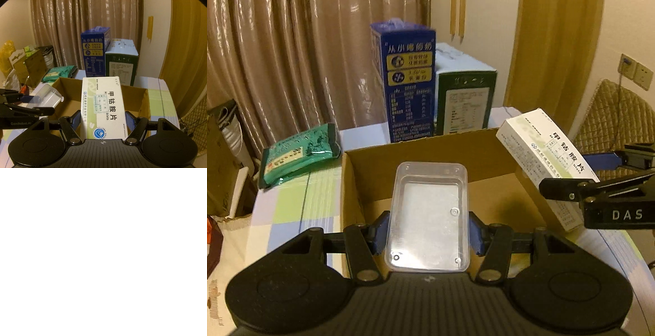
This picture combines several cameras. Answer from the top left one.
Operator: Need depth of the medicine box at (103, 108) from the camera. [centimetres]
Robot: Around 14.0 centimetres
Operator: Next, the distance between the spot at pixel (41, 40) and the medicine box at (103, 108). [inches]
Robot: Around 74.2 inches
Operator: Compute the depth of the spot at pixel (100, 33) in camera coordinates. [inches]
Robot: Around 11.9 inches
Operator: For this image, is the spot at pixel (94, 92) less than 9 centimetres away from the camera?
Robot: No
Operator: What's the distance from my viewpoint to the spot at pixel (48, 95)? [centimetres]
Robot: Around 17.7 centimetres
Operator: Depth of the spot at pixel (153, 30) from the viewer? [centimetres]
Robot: Around 60.7 centimetres
